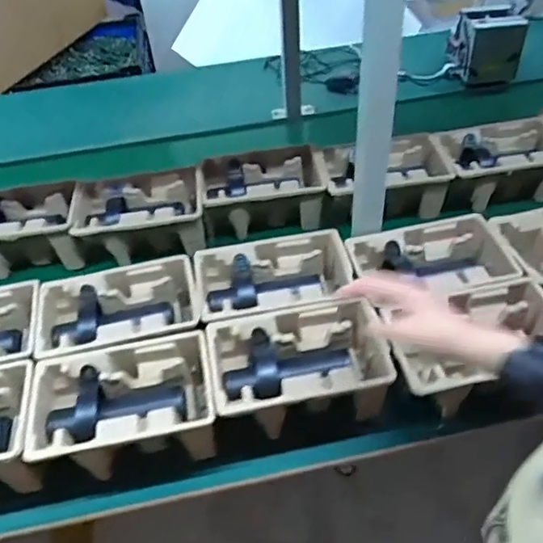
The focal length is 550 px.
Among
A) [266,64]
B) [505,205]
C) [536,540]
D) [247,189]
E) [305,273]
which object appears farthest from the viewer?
[266,64]

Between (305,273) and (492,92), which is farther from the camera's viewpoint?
(492,92)

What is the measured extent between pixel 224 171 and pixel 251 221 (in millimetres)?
109

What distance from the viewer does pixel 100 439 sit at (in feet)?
2.13

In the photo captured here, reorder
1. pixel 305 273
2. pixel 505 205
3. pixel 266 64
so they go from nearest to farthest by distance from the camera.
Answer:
pixel 305 273 → pixel 505 205 → pixel 266 64

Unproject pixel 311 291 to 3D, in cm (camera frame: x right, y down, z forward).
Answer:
(5.8, 2.8, 79.8)

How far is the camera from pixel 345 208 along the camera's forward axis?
40.91 inches

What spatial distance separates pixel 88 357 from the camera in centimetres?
73.8

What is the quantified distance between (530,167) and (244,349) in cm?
64.6

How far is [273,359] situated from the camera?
773 mm

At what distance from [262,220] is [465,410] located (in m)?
0.51

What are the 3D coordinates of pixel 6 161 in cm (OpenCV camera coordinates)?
(-71.3, -29.6, 149.0)

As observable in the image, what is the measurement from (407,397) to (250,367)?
222 millimetres

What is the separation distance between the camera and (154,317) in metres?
0.77

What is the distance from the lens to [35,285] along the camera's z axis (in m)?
0.84

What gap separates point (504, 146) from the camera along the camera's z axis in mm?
1077

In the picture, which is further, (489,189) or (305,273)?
(489,189)

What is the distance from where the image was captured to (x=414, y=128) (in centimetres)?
152.5

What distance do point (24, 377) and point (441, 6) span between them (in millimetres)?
2358

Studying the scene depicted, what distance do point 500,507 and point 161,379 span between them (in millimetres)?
483

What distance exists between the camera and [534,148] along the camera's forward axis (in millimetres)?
1063

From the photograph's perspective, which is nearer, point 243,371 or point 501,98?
point 243,371

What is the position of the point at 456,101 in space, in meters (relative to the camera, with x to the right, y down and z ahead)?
(0.485, -0.445, 1.452)
